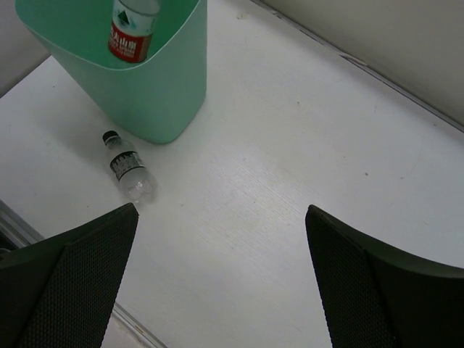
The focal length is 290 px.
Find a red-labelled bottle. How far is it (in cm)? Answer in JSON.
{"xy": [129, 32], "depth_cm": 42.8}
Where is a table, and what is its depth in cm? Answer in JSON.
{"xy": [290, 145], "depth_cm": 58.7}
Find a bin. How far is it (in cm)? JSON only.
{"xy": [163, 87], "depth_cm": 40.1}
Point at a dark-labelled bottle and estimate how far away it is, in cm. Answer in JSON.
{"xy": [127, 169], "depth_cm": 49.9}
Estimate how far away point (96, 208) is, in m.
0.536
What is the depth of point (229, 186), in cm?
55.8
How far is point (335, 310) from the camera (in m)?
0.106
